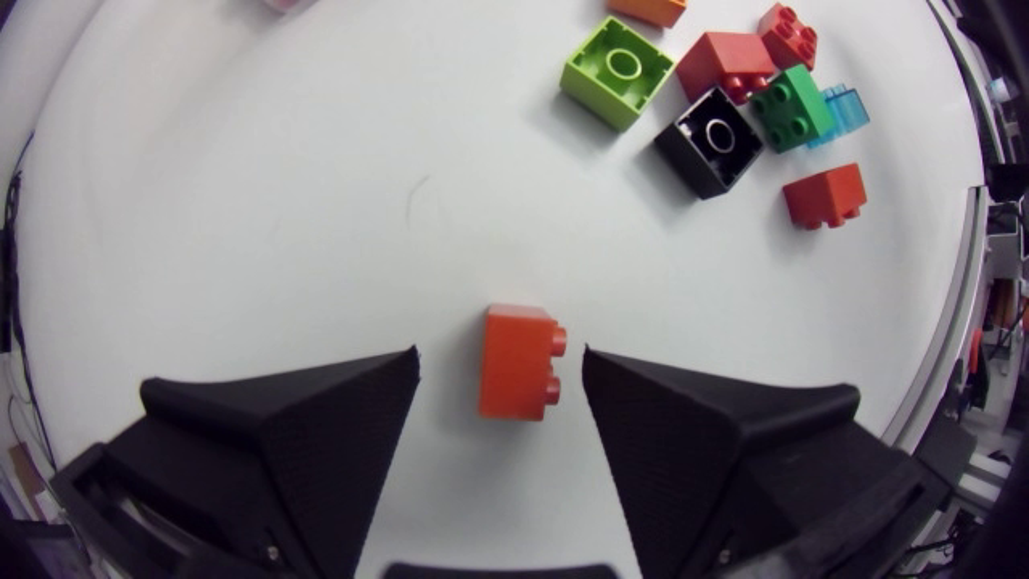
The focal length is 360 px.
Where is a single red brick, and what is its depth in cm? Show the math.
Pixel: (524, 344)
Edge pixels: (482, 359), (552, 366)
Size in pixels = √((552 − 482)² + (366 − 359)²) = 70 px
Physical size ≈ 2.0 cm
Depth = focal length × physical size / size in pixels = 360 × 2.0 / 70 = 10.3 cm
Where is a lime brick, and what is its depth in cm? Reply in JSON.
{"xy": [621, 65], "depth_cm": 11.8}
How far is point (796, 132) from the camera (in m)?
0.110
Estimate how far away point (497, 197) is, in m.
0.132
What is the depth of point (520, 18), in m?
0.133
